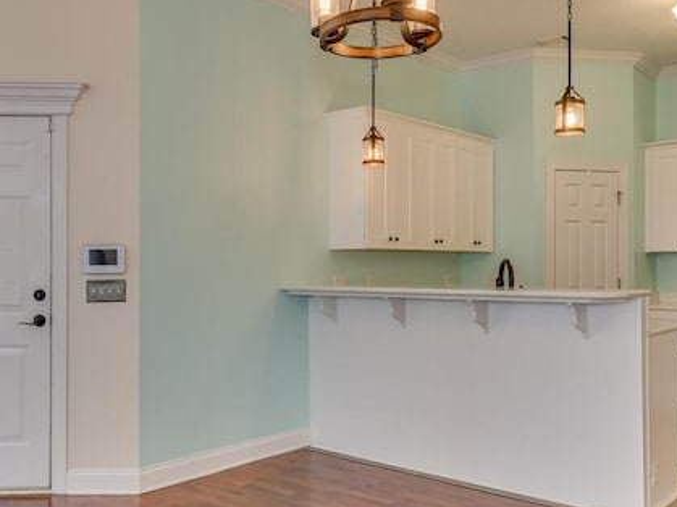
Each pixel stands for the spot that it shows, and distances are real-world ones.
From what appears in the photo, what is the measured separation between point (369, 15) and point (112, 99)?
2.14 meters

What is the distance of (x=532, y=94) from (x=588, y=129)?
62 cm

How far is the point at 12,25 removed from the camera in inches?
159

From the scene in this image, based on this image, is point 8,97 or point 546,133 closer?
point 8,97

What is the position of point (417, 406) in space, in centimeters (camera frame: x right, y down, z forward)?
(49, 95, 461)

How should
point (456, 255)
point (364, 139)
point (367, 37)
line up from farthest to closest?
point (456, 255)
point (367, 37)
point (364, 139)

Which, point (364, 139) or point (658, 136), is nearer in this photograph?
point (364, 139)

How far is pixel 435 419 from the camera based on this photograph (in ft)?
14.8

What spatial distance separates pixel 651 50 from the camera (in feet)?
21.4

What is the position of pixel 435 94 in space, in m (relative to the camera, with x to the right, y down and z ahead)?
(0.87, -1.43, 6.59)

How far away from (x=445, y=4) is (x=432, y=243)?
1.84m

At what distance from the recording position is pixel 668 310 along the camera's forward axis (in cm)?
652

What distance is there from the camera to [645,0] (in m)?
5.33

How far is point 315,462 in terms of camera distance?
4796 mm

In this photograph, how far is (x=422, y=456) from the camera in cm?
457

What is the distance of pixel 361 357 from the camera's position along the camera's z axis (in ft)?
16.1

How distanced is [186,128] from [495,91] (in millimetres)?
3343

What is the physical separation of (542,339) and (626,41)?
11.1 feet

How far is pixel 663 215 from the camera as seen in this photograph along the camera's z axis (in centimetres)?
684

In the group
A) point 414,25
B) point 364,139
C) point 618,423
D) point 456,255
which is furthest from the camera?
point 456,255

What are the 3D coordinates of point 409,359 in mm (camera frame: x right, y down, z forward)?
(444, 666, 4644)

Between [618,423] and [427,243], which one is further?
[427,243]

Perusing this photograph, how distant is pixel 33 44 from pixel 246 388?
8.20ft
